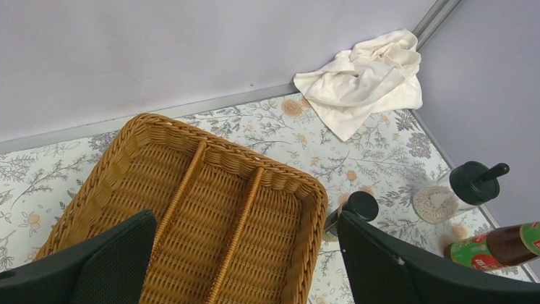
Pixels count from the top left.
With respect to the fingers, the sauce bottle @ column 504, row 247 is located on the right.
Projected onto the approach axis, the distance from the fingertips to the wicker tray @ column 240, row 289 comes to seven centimetres.
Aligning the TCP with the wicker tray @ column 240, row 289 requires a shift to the left.
